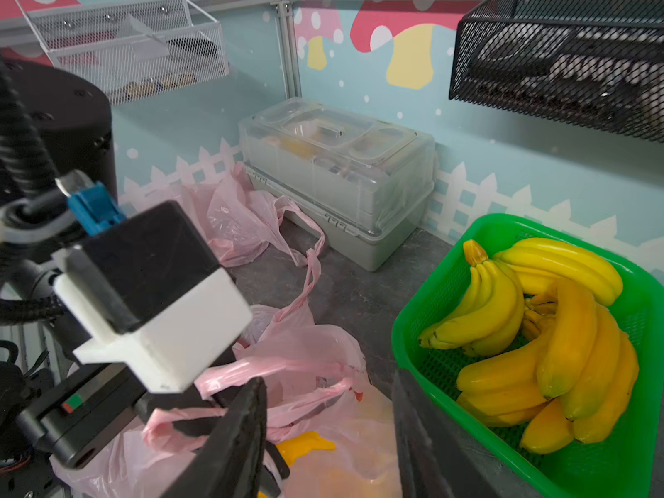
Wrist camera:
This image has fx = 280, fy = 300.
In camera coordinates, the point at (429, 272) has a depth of 58.2 cm.
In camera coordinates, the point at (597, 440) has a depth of 31.4 cm.
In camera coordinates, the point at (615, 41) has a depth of 25.9 cm.
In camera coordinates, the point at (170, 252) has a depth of 8.2 cm.
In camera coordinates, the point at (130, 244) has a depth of 7.6 cm.
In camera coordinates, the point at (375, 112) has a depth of 65.3 cm.
